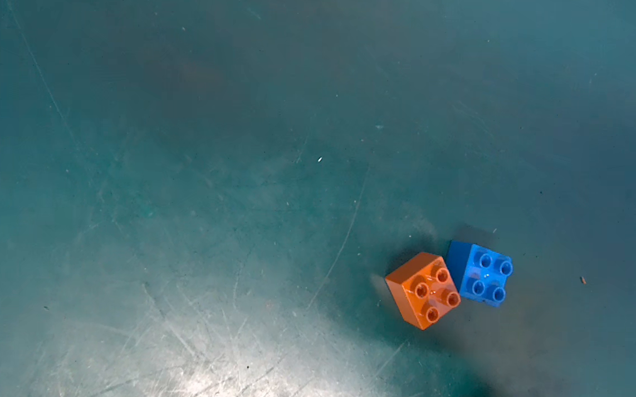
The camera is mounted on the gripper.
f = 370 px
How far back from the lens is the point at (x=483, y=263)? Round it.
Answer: 25 cm
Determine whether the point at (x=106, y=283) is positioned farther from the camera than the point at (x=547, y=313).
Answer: Nope
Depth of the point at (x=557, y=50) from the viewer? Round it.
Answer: 29 cm
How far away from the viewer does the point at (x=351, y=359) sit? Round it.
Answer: 24 cm
